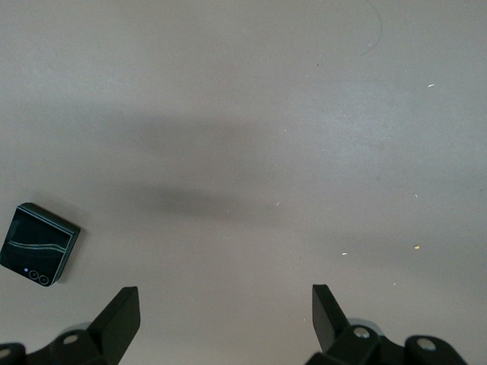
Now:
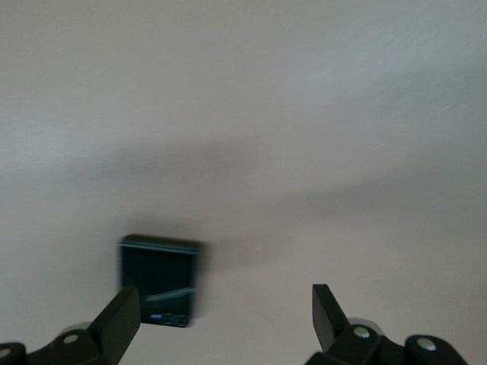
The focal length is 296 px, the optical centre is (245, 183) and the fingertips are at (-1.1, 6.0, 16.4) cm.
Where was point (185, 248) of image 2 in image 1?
[67, 229]
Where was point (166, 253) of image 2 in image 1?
[51, 227]
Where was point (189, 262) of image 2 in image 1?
[65, 241]
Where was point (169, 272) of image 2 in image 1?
[48, 241]
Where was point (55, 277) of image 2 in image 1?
out of view
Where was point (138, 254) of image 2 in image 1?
[30, 220]
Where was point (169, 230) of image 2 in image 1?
[62, 211]
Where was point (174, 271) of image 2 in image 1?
[52, 242]
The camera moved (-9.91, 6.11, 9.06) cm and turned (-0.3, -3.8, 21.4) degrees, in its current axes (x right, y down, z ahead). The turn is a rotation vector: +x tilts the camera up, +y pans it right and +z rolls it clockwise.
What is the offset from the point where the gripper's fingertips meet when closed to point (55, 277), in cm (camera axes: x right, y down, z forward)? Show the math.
Match in image 1: out of view, so can't triangulate
Estimated depth ≈ 28.6 cm
Right of the camera ≈ -18.7 cm
Down from the camera ≈ 9.3 cm
From the fingertips = (right, down, depth) − fingertips = (-18.7, 9.3, 28.6) − (-1.1, 6.0, 16.4) = (-17.6, 3.3, 12.2) cm
Between the fingers? no
